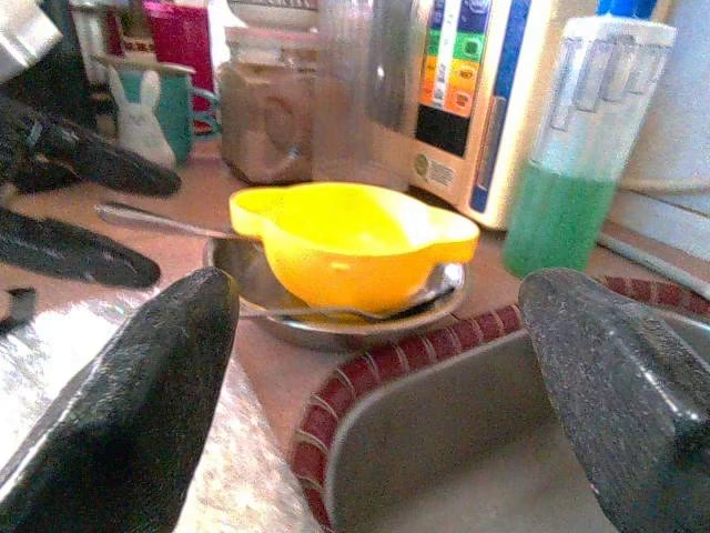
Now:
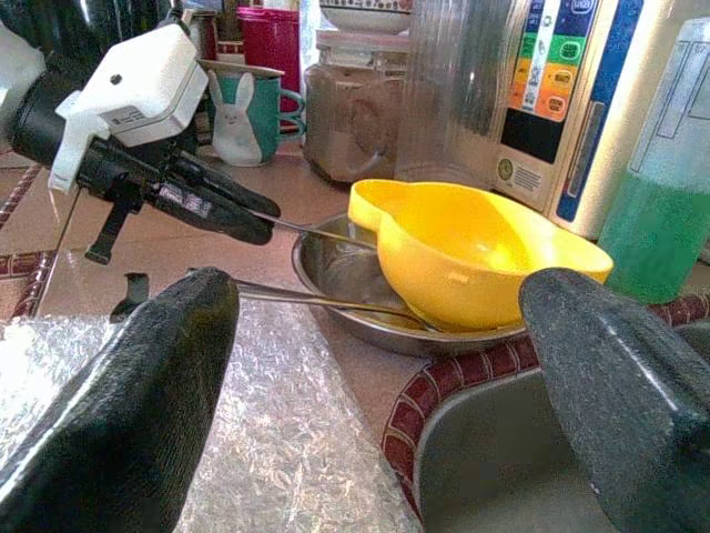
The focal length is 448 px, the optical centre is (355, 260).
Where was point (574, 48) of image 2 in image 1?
[475, 45]
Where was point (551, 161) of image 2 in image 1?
[462, 155]
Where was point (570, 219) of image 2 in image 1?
[482, 210]
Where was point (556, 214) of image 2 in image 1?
[468, 206]
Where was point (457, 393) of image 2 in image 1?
[372, 390]
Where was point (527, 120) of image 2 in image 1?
[437, 116]
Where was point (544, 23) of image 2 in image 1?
[447, 21]
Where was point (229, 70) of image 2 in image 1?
[130, 68]
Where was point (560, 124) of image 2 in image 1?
[468, 119]
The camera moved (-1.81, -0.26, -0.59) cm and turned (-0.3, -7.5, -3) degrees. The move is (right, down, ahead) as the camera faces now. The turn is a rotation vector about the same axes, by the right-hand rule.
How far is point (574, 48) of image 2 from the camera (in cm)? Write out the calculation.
In image 1: (475, 45)
Lens distortion: small
Without the rotation = (475, 45) rotated by (0.3, 7.5, 3) degrees = (553, 40)
Shift in x = 553 - 574 = -21 px
Pixels from centre = 553 - 355 = 198 px
Depth = (focal length * move right - pixels from centre * move ahead) / shift = (448 * (-1.81) - 198 * (-0.59)) / (-21) = (-810.88 - (-116.82)) / (-21) = -694.06 / (-21) = 33.1 cm
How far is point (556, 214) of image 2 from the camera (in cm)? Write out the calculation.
In image 1: (468, 206)
Lens distortion: small
Without the rotation = (468, 206) rotated by (0.3, 7.5, 3) degrees = (536, 209)
Shift in x = 536 - 556 = -20 px
Pixels from centre = 536 - 355 = 181 px
Depth = (focal length * move right - pixels from centre * move ahead) / shift = (448 * (-1.81) - 181 * (-0.59)) / (-20) = (-810.88 - (-106.79)) / (-20) = -704.09 / (-20) = 35.2 cm
